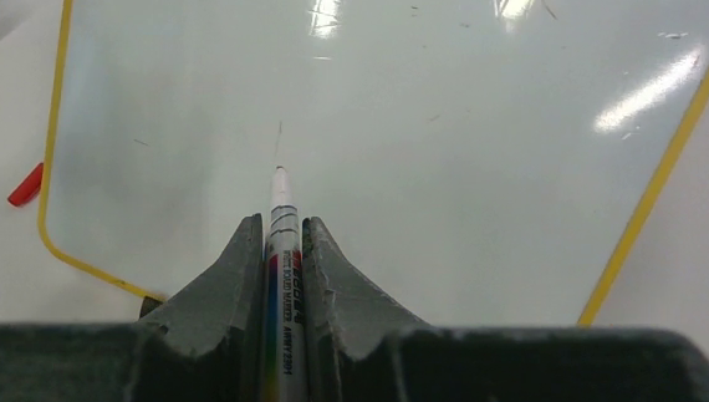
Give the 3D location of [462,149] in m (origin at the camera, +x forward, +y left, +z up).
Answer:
(0.291, -0.056, 0.027)

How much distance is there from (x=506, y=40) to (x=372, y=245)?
0.432 feet

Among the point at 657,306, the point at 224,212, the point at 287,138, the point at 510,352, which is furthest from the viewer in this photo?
the point at 657,306

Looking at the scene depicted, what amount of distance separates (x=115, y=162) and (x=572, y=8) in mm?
277

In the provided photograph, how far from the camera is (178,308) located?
0.083 metres

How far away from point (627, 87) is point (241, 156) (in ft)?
0.669

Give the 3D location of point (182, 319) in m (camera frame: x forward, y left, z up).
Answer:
(0.077, 0.025, -0.017)

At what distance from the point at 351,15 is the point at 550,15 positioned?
9.7 cm

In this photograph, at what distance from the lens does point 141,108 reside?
0.320m

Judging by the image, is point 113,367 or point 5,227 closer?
point 113,367

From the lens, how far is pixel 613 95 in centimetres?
27.0

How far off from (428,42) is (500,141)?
63 mm

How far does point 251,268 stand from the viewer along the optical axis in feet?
0.339

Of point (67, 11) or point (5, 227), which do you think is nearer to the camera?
point (67, 11)

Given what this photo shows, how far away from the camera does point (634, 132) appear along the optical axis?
0.274 m

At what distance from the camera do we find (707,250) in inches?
18.86

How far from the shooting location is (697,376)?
3.5 centimetres

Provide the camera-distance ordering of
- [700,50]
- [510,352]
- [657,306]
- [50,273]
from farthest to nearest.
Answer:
[657,306] > [50,273] > [700,50] > [510,352]

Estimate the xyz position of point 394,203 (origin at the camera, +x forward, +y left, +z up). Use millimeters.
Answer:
(307, -22, -1)

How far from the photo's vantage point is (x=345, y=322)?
0.078 m

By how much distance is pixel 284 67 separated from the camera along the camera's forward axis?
295 mm

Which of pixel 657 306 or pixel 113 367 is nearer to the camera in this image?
pixel 113 367

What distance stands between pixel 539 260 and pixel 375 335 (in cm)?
24.8
